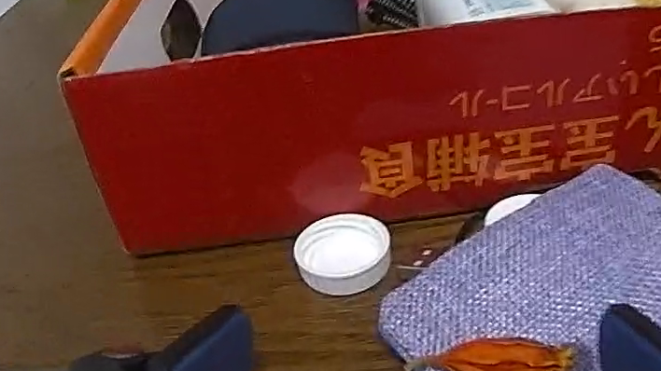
Query: If a tool must reach the smaller white cap @ column 341, row 254 from the side not facing the purple cloth pouch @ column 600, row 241, is that right or left, from the camera's view?
Result: Left.
Query: Scanning this image right to left, as in Arabic, would you reach the purple cloth pouch before or after the centre?
Result: Before.
